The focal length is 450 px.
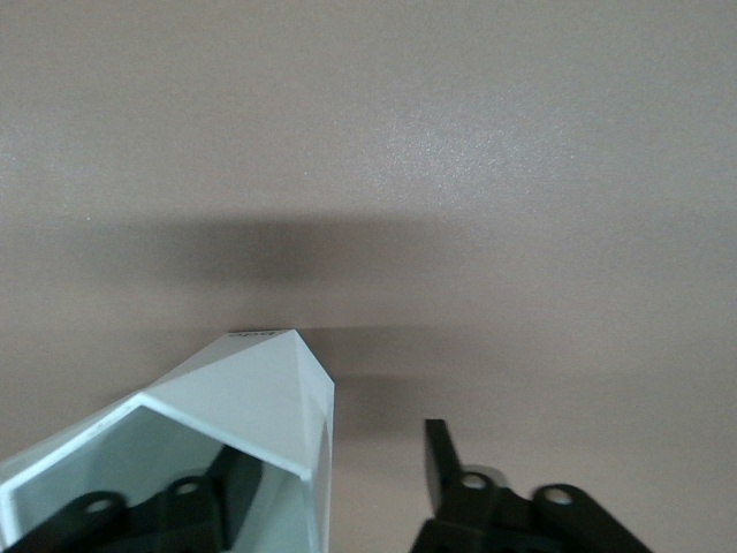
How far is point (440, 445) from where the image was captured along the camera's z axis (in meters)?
0.14

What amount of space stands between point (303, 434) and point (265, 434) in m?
0.01

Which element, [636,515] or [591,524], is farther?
[636,515]

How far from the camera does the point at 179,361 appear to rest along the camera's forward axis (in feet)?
0.68

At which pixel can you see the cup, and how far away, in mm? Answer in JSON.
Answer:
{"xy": [249, 392], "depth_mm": 141}

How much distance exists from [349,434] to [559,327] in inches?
4.32

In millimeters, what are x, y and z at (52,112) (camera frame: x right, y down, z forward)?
(-137, -71, 190)

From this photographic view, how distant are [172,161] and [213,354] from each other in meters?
0.09

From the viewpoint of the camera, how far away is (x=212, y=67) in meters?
0.18

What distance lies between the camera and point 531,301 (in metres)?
0.20

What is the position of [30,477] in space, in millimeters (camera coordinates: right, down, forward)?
(-87, 51, 113)

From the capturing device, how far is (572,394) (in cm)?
20.7

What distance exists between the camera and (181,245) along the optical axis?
0.20 meters

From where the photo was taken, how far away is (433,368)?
206mm

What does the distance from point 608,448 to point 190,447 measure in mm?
188

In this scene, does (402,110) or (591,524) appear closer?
(591,524)

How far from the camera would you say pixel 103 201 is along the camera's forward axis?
19.6 cm
